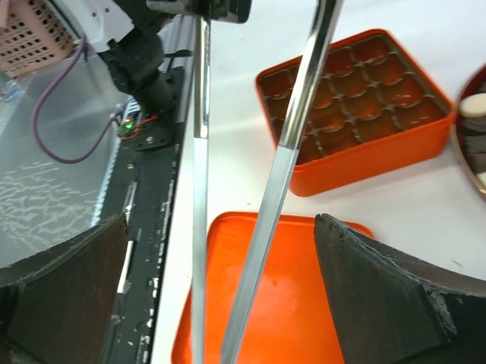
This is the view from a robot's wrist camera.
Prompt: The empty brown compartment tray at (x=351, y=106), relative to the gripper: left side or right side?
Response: Right.

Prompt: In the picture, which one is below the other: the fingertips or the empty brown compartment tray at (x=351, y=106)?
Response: The fingertips.

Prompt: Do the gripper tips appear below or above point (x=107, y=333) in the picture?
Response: Above.

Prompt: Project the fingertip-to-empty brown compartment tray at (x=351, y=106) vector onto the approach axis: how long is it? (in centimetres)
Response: 24.3 cm.

